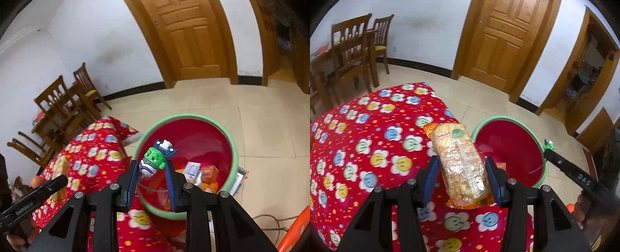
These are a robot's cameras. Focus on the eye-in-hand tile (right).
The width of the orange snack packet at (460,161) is 40 mm.
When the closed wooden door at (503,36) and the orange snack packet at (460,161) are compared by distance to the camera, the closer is the orange snack packet.
